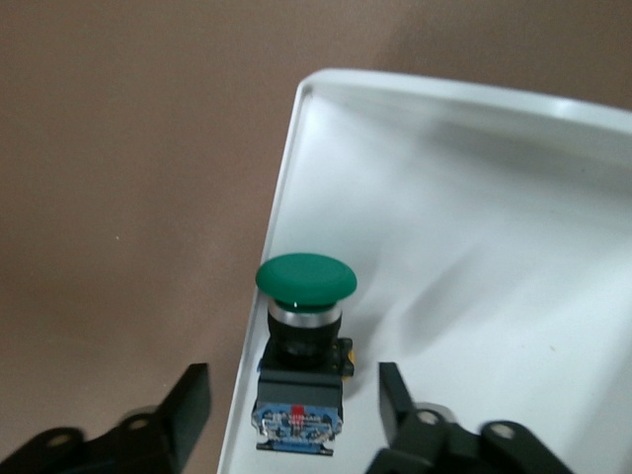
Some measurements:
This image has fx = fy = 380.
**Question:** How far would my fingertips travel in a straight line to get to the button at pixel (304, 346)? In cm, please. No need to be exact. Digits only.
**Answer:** 3

